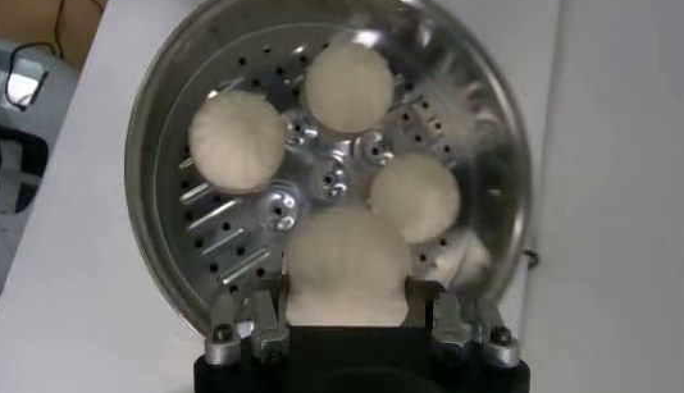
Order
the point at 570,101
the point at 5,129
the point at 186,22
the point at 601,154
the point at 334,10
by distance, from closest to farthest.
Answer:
the point at 186,22 < the point at 334,10 < the point at 601,154 < the point at 570,101 < the point at 5,129

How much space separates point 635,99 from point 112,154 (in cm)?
59.0

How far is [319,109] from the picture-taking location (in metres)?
0.341

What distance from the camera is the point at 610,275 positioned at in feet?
1.478

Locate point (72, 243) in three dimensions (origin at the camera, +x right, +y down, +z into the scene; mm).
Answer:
(-286, 50, 433)

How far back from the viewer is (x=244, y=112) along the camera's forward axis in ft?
0.991

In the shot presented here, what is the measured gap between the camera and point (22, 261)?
42.1 centimetres

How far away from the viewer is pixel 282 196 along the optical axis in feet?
1.134

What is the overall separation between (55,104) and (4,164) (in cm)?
17.2

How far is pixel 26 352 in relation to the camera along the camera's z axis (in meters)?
0.411

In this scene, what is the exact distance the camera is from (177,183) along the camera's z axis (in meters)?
0.325

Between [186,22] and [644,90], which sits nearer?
[186,22]

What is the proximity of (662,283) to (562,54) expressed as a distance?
364 mm

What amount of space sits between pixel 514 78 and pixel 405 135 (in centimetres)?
31.0

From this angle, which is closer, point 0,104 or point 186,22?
point 186,22

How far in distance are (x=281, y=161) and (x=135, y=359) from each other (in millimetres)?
284

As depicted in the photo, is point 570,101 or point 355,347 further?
point 570,101

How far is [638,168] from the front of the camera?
0.455 metres

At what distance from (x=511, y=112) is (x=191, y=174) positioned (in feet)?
0.837

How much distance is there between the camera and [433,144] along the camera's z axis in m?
0.380

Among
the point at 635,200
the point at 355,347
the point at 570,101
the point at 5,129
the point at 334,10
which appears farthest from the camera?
the point at 5,129

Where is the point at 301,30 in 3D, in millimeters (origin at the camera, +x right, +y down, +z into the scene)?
(-36, -147, 365)

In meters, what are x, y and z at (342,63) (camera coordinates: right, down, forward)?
(0.000, -0.105, 0.329)
